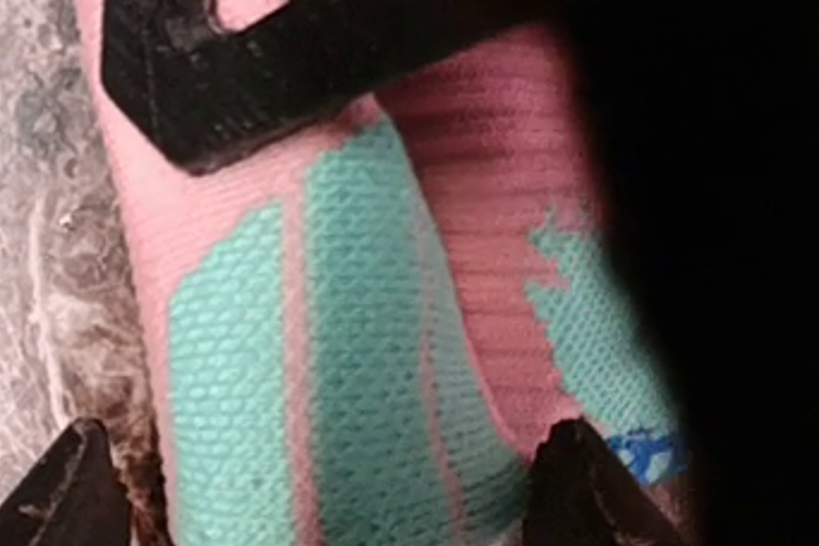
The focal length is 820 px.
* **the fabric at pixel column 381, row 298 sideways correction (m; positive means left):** -0.005
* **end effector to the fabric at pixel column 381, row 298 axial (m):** 0.006
